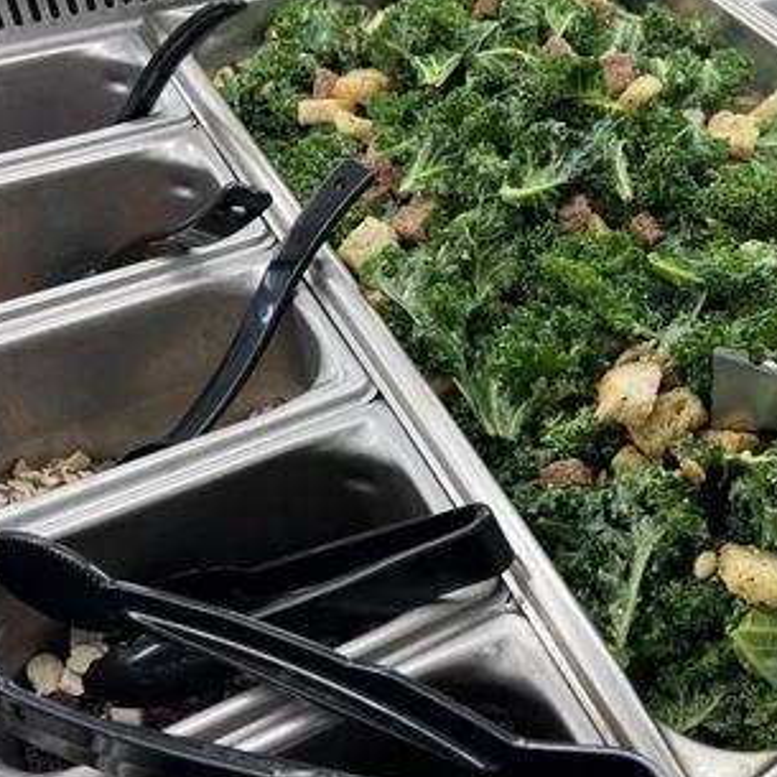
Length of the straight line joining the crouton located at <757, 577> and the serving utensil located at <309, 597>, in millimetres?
169 mm.
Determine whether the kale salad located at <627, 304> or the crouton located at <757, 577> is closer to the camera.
The crouton.
